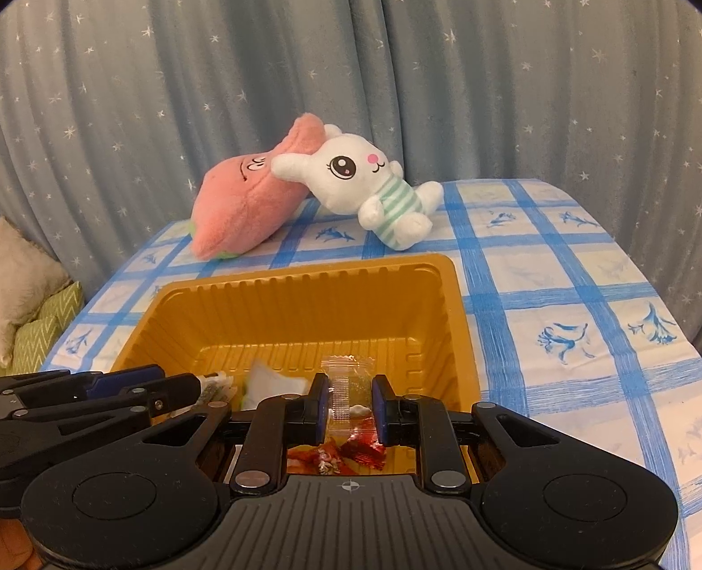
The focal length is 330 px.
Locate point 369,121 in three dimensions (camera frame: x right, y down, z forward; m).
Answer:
(0.032, -0.283, 0.527)

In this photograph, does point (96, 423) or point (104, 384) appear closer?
point (96, 423)

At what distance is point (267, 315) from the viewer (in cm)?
28.1

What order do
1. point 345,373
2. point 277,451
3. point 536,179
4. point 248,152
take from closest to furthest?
point 277,451, point 345,373, point 536,179, point 248,152

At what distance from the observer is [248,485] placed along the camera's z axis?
2.05 inches

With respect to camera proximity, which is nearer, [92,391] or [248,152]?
[92,391]

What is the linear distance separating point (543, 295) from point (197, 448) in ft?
1.03

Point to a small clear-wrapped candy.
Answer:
(346, 387)

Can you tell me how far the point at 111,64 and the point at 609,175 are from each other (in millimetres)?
1073

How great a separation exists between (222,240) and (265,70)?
1.376 feet

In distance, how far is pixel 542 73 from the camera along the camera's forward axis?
0.45m

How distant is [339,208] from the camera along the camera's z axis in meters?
0.35

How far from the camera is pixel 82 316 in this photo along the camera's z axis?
16.21 inches

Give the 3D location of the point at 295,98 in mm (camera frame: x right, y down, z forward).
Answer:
(-111, -379, 598)

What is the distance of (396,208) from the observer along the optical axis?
35.5cm

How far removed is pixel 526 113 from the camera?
0.50 meters

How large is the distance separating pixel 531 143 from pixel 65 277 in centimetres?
136.1

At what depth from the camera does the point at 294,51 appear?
1.448 ft
